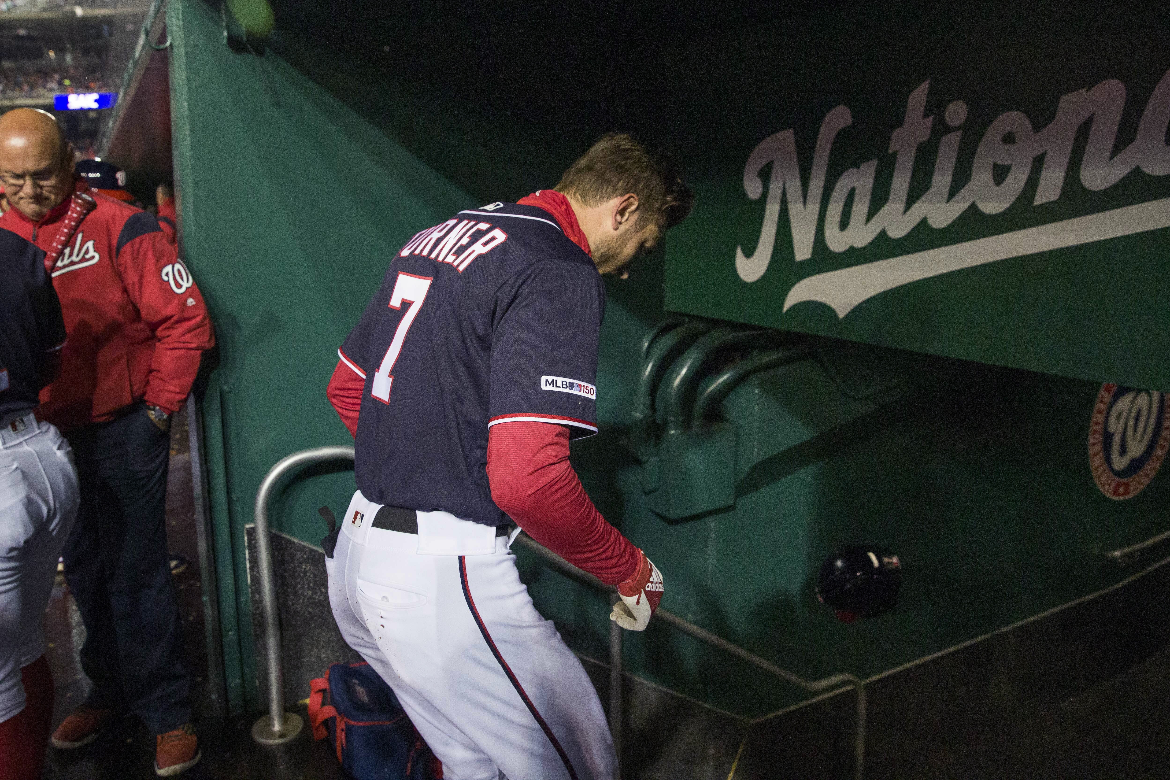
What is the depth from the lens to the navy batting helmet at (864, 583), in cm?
296.1
